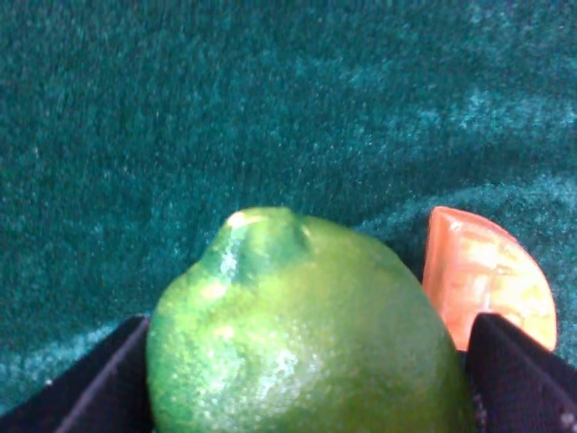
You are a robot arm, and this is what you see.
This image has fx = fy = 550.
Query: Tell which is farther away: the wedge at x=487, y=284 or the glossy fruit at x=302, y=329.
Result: The wedge.
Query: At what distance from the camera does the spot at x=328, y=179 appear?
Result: 304 mm.
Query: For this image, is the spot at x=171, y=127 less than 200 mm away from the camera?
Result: No.
